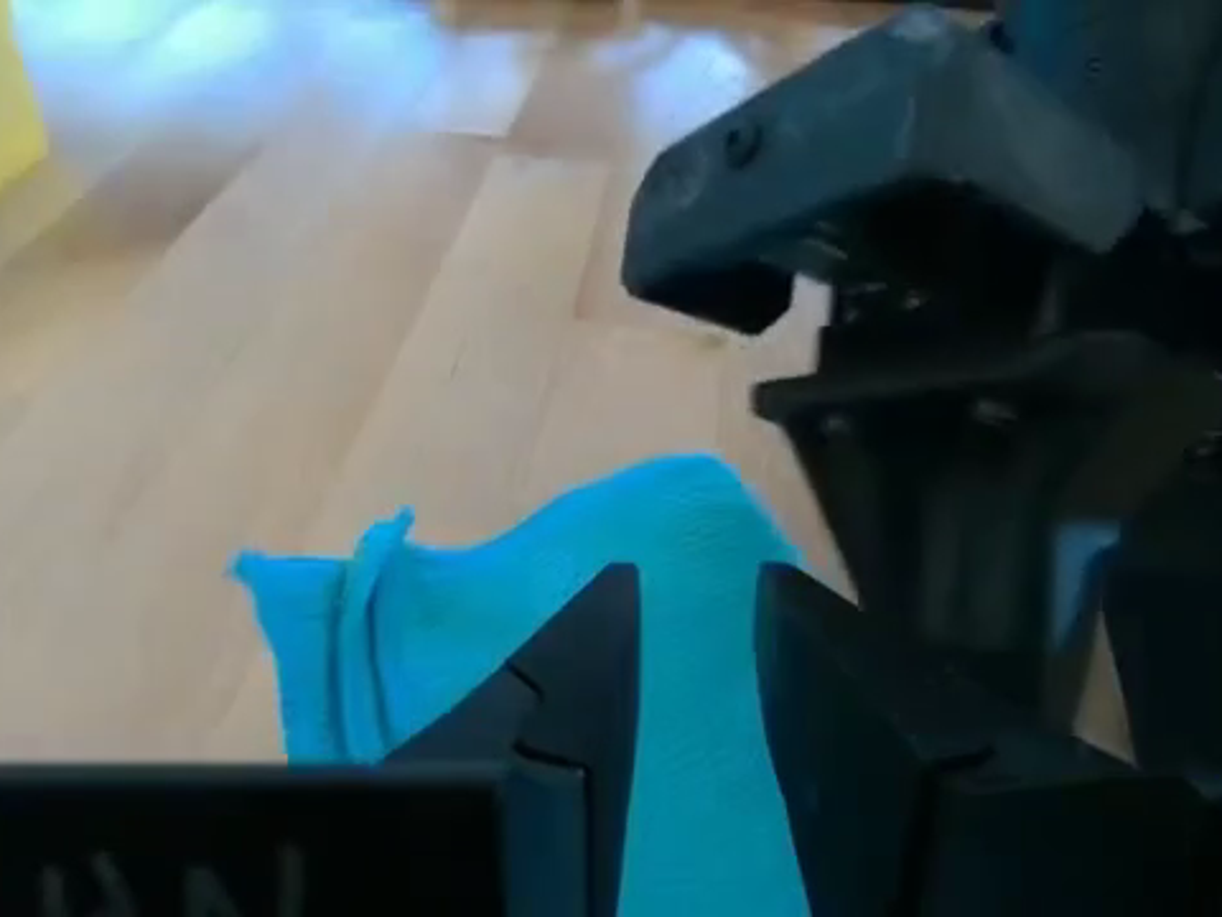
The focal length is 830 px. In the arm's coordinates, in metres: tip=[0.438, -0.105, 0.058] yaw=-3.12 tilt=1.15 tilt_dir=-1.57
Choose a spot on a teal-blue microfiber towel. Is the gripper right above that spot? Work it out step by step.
Teal-blue microfiber towel: at (395, 625)
Going straight down, the gripper lands at: (661, 805)
Error right in the image ≈ -0.055 m
Error up in the image ≈ 0.035 m
Image right, in the arm's axes = (cos(yaw), sin(yaw)) = (cos(-3.12), sin(-3.12)) = (-1.000, -0.022)
Image up, in the arm's axes = (-sin(yaw), cos(yaw)) = (0.022, -1.000)
Move = error right * image right + error up * image up = -0.055 * (-1.000, -0.022) + 0.035 * (0.022, -1.000) = (0.056, -0.034) m
Goal = tip + move = (0.438, -0.105) + (0.056, -0.034) = (0.494, -0.139) m
Distance to move = sqrt(0.056^2 + (-0.034)^2) = 0.066 m
Lined up (within 0.02 m)? 0.066 >= 0.02, so no
